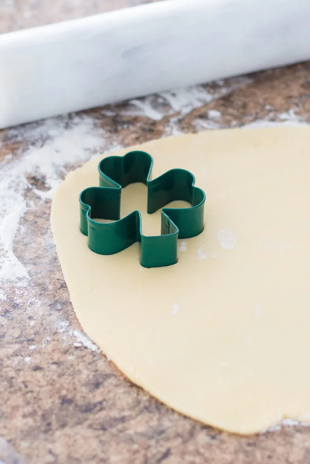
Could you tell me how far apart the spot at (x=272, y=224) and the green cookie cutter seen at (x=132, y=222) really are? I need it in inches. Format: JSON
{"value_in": 3.4}
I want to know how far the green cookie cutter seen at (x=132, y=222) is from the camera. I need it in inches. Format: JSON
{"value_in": 18.5}
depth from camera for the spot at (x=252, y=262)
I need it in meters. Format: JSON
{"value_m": 0.472}
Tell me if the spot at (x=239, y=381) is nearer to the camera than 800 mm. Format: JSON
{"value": true}
